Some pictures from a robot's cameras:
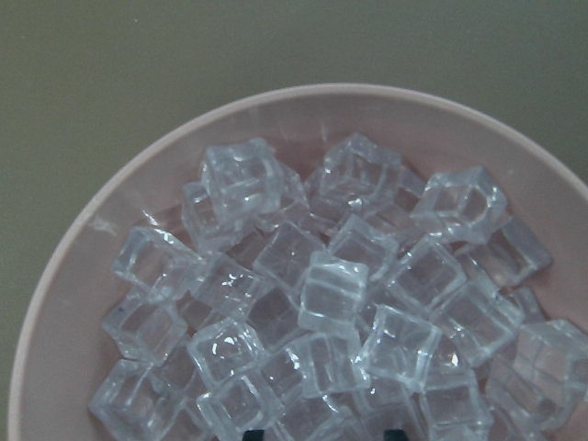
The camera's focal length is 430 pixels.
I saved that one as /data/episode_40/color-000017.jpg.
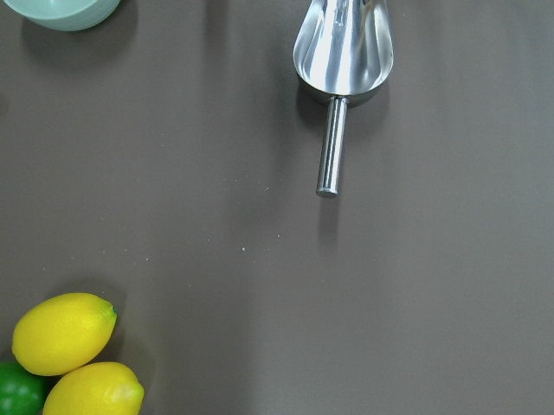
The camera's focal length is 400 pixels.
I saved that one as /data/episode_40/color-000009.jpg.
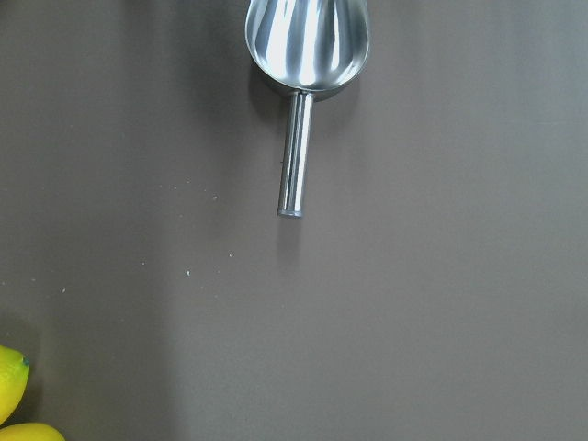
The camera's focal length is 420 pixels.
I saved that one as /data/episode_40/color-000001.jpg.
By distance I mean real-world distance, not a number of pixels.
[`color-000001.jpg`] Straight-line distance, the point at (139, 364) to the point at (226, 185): 6.4 in.
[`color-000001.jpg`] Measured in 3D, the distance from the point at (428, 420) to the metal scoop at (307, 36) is 13.7 in.
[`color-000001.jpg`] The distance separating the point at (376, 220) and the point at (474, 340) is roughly 5.6 in.
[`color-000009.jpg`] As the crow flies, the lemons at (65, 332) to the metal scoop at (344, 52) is 14.6 in.
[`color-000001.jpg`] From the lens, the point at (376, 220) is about 14.7 in away.
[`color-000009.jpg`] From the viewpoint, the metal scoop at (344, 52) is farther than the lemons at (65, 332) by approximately 2.8 in.
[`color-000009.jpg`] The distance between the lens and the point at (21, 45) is 17.7 in.
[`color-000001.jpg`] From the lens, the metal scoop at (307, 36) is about 13.7 in away.
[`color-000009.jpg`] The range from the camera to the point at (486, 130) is 15.9 in.
